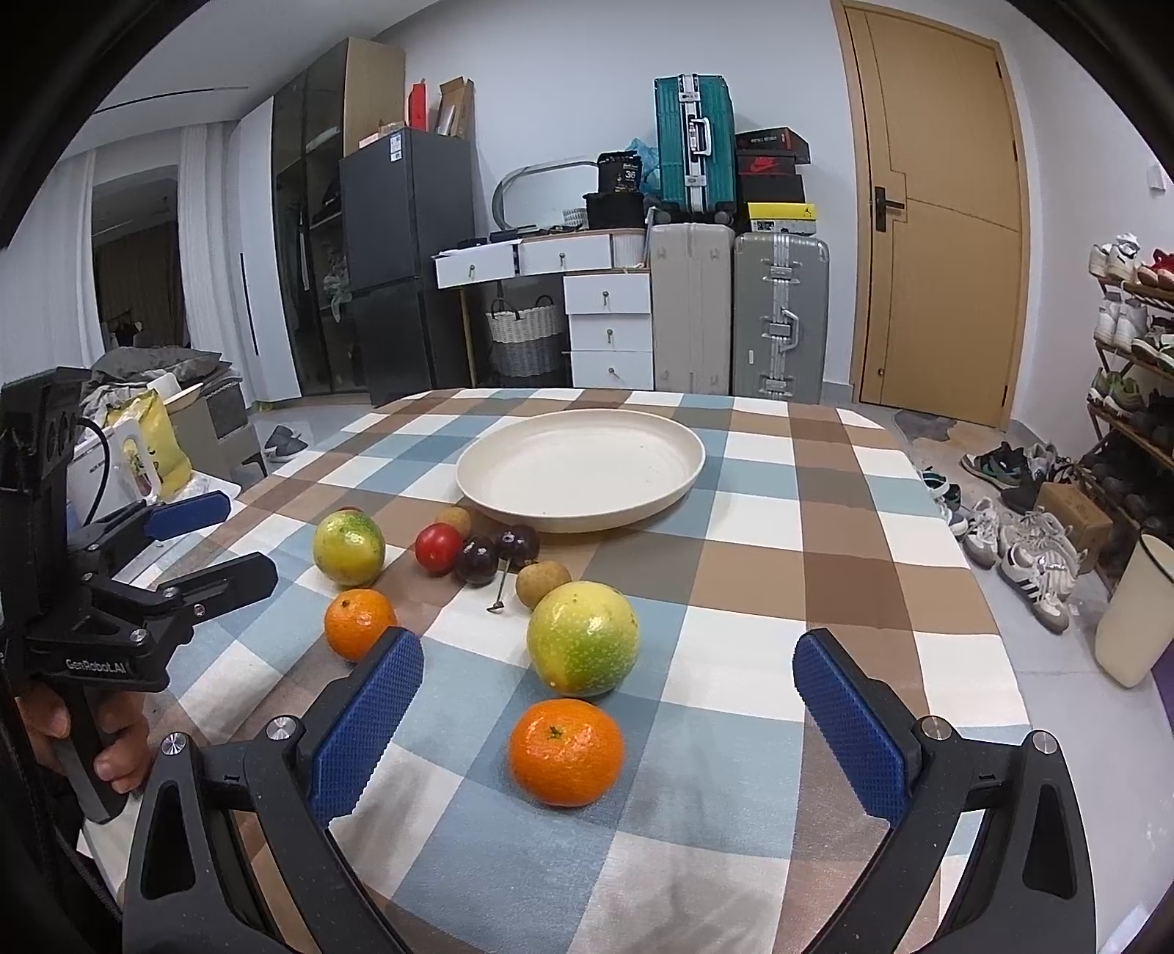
**Question:** To get to the plate seen at (564, 472), which way along the depth axis does the small tan-brown round fruit seen at (540, 577) move, closer to the camera or farther from it?
A) closer
B) farther
**Answer:** B

**Question:** With respect to the plate seen at (564, 472), does the green-yellow fruit seen at (585, 630) appear down or up in the frame?
A) up
B) down
**Answer:** B

**Question:** For grasp planning: is the width of the green-yellow fruit seen at (585, 630) less than 25 millimeters?
A) No
B) Yes
**Answer:** A

**Question:** So to get the green-yellow fruit seen at (585, 630) to the plate seen at (564, 472), are we moving it closer to the camera or farther from the camera?
A) closer
B) farther
**Answer:** B

